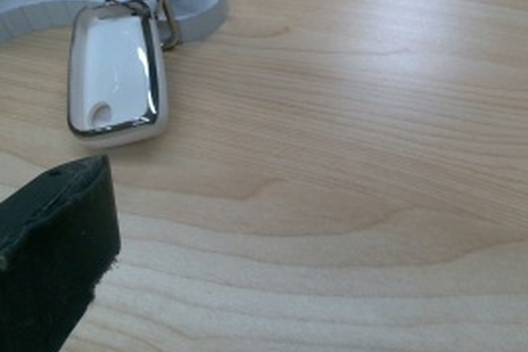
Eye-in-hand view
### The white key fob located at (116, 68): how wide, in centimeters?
4.1 centimeters

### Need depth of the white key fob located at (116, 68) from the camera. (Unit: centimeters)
17.8 centimeters

